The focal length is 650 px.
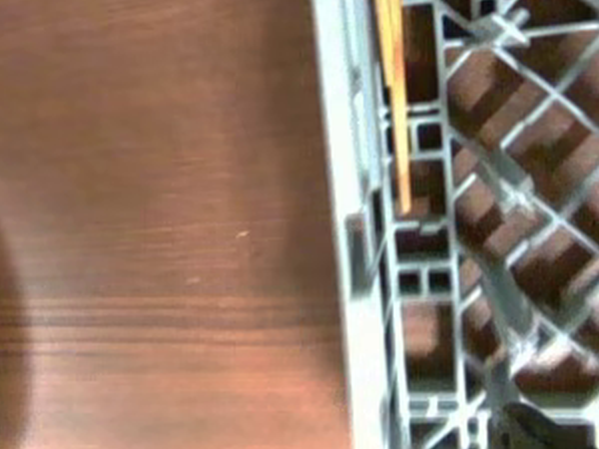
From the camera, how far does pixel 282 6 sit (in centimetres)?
30.6

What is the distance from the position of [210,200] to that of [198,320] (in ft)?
0.223

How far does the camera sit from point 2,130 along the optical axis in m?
0.343

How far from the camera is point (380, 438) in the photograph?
0.242 metres

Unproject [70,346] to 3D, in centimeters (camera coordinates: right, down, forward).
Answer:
(-13.4, 7.1, 37.1)

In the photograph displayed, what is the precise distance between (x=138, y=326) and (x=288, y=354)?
86 mm

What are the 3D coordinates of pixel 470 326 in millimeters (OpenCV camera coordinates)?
(80, 48, 322)

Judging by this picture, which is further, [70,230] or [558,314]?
[70,230]

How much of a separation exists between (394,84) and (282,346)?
15.4 cm

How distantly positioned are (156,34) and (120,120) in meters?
0.049

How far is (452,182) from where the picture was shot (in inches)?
11.99

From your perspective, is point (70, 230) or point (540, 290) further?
point (70, 230)

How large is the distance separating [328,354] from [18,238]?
18.6cm

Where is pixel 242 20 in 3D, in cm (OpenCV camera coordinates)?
(-2.8, -9.9, 31.0)

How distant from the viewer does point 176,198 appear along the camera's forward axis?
338mm

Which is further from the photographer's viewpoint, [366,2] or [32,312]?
[32,312]

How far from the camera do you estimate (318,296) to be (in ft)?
1.116

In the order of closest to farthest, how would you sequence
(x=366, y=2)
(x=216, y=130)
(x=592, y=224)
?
(x=366, y=2) → (x=592, y=224) → (x=216, y=130)

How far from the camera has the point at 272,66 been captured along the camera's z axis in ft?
1.030

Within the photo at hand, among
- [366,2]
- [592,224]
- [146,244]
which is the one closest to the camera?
[366,2]

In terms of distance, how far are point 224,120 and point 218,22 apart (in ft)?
0.158

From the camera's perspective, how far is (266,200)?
1.088ft

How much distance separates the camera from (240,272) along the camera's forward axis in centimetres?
34.3
